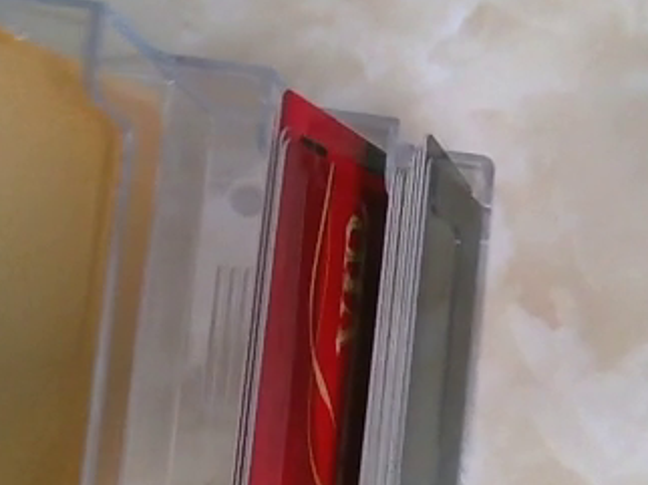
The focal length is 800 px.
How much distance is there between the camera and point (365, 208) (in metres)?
0.17

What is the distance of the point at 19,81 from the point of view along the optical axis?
0.13 meters

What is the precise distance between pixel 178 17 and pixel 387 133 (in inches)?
2.64

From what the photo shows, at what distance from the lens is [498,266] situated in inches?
8.50

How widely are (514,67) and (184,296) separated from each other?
11.1 centimetres

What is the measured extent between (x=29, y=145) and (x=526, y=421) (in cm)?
14.4

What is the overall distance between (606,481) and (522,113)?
4.08 inches

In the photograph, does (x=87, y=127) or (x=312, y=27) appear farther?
(x=312, y=27)

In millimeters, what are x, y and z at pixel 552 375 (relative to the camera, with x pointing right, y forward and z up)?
(62, 211, -36)

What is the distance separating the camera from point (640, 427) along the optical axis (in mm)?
209

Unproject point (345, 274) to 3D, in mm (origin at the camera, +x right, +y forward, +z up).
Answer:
(5, 166, -7)

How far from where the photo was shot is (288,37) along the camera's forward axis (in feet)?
0.74

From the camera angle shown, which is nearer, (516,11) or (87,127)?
(87,127)

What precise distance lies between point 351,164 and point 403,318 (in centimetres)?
3.5

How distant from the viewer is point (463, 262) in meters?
0.20

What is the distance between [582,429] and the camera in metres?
0.21

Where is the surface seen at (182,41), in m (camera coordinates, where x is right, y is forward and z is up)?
(-0.039, 0.227, 0.056)

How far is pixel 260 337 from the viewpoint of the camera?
141 millimetres

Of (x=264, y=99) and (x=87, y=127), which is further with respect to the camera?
(x=264, y=99)

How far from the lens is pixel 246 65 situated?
225 mm

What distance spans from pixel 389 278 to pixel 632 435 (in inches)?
3.77
